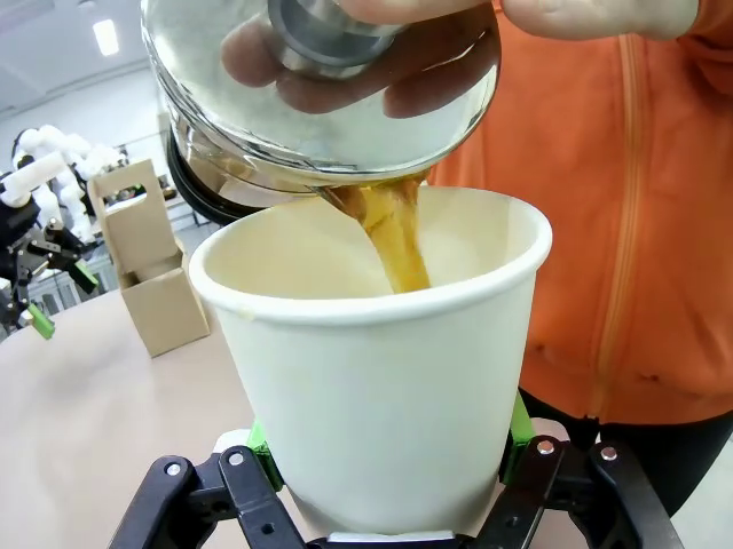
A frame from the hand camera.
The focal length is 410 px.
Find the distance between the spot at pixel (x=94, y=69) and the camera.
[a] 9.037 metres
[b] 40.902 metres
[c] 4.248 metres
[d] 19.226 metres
[c] 4.248 metres
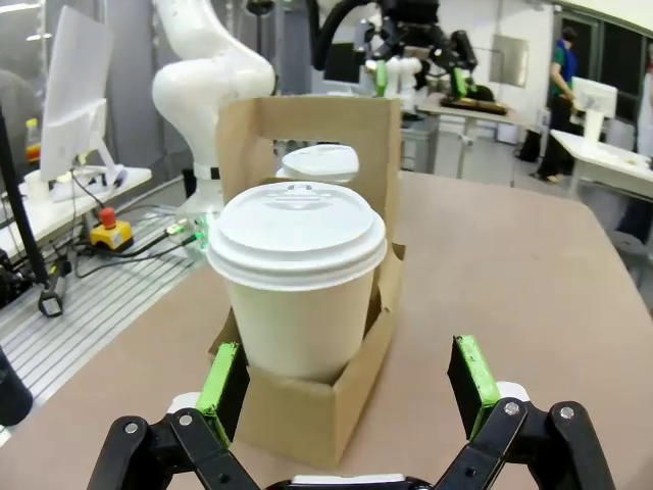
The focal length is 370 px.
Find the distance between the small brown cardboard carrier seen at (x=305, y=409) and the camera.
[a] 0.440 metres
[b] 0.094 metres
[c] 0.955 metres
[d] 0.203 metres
[d] 0.203 metres
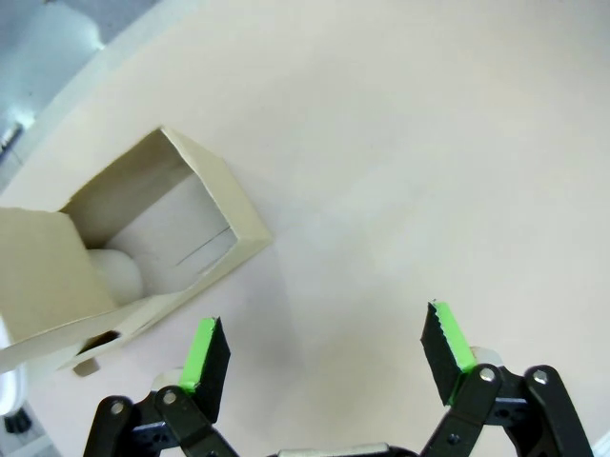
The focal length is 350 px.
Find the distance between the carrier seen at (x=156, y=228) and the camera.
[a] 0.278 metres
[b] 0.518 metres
[a] 0.278 metres
